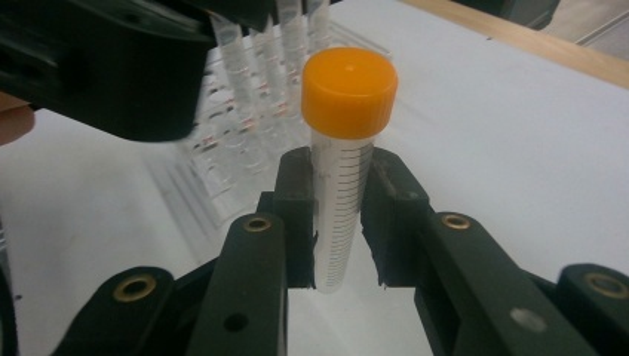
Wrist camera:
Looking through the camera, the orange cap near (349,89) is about 5.7 cm away.
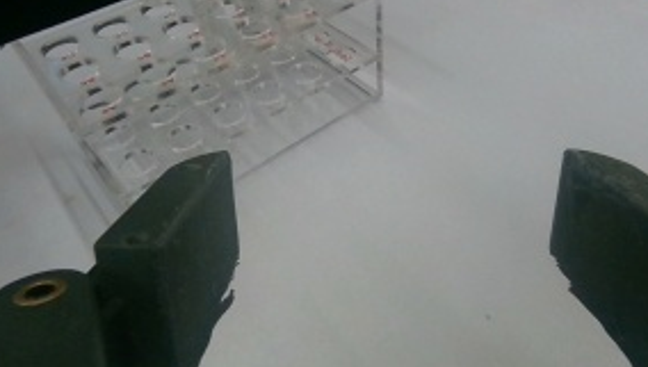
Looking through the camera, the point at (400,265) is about 21.6 cm away.
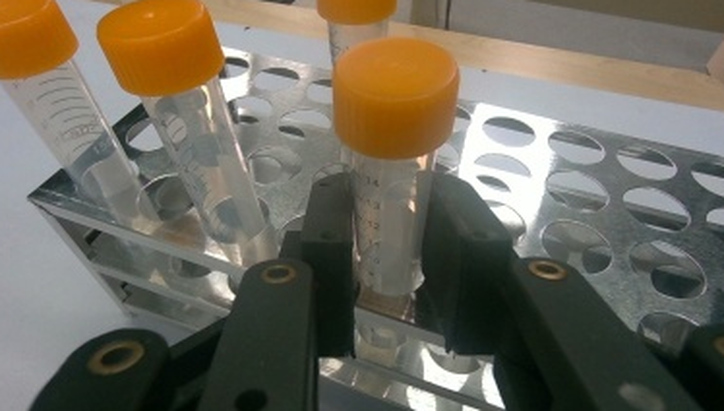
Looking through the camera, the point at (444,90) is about 6.1 cm away.
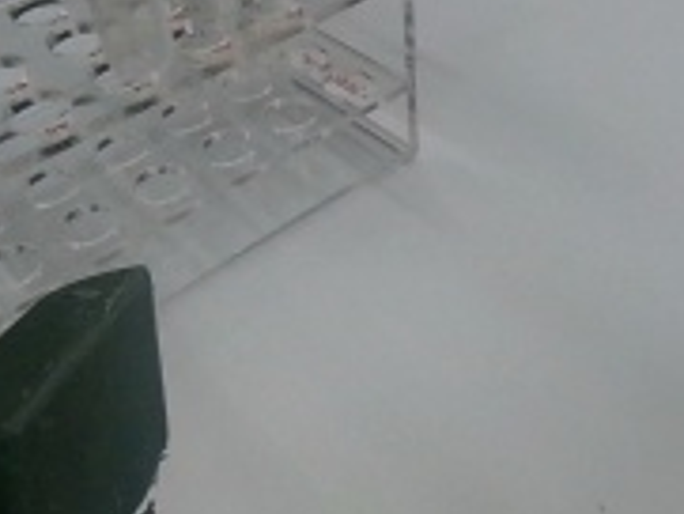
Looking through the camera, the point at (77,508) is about 7.8 cm away.
